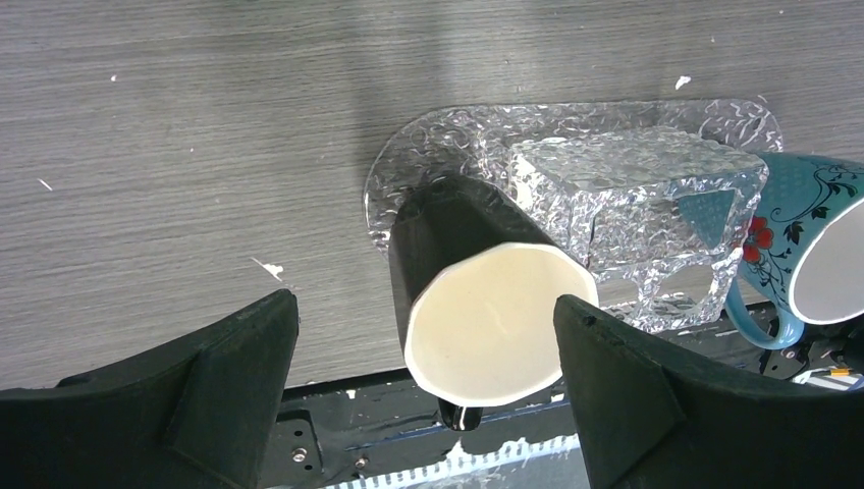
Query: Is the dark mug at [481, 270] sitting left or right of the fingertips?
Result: right
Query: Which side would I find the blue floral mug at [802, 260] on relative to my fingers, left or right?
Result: right
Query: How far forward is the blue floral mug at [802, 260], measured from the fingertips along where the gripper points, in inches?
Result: 1.9
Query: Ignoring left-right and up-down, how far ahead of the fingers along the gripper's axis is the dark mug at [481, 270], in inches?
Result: 0.8
